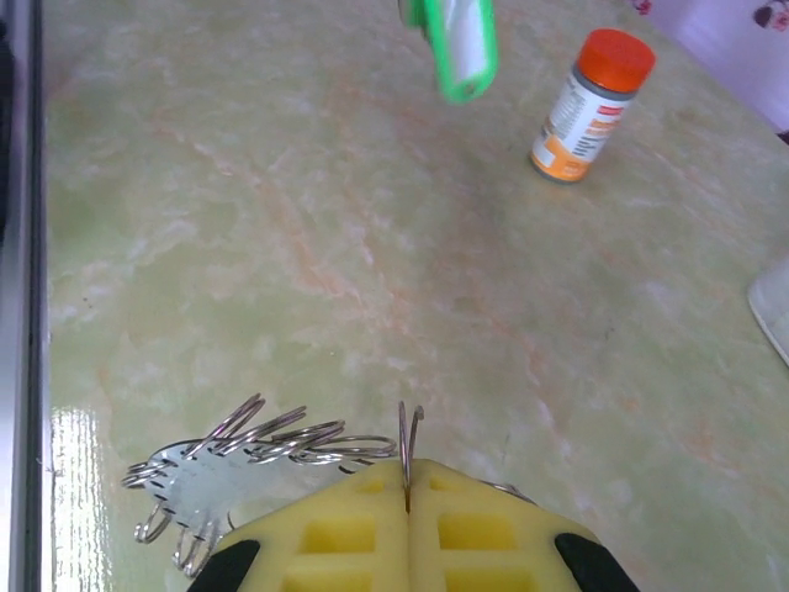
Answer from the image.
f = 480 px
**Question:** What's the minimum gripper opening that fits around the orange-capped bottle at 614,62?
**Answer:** 0.048 m

